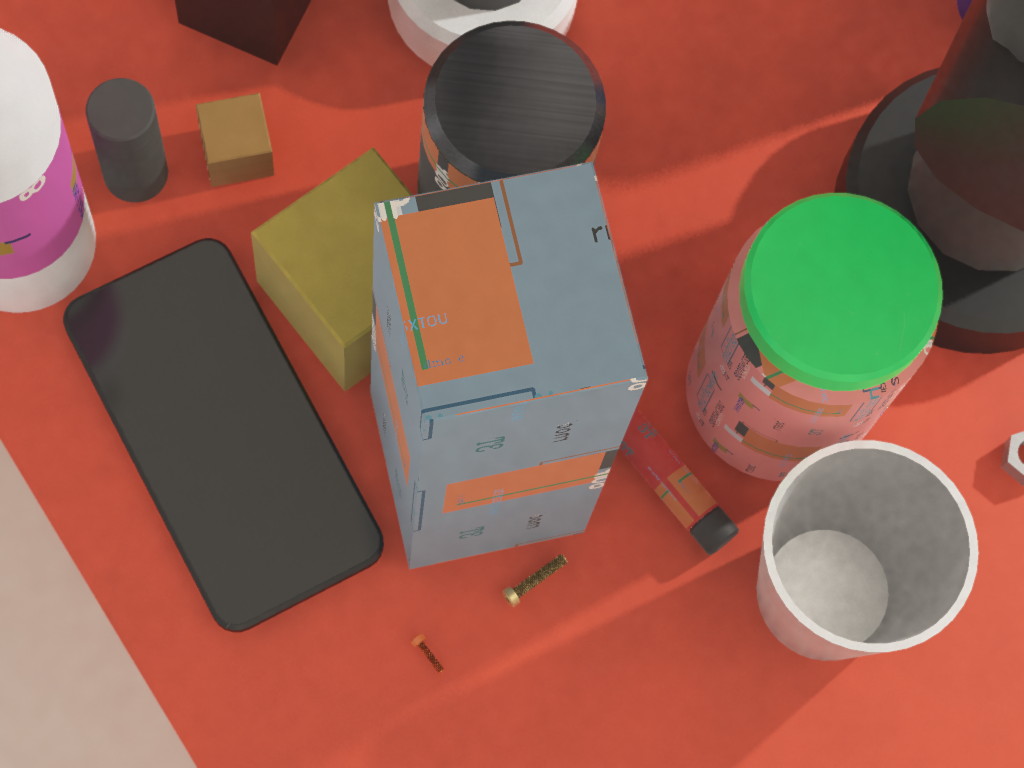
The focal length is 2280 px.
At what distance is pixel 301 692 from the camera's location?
34.32 inches

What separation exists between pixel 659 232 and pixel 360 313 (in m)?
0.147

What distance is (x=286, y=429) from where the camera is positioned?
89.3 centimetres

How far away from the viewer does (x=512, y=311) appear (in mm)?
701

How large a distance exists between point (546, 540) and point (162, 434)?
15.6 cm

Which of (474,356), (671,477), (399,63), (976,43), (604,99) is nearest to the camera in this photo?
(474,356)

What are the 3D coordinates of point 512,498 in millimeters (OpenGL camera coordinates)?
(0, -41, -811)

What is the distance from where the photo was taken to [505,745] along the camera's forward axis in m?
0.871

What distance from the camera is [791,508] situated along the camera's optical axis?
0.856m

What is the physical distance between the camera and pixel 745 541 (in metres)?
0.900

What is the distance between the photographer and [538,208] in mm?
711

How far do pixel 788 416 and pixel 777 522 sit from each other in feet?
0.149

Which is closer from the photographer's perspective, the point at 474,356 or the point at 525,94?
the point at 474,356

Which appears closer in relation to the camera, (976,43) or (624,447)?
(976,43)

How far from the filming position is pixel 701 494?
889mm

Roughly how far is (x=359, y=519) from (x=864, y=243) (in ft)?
0.743

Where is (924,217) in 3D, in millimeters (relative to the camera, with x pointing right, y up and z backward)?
(163, 66, -898)
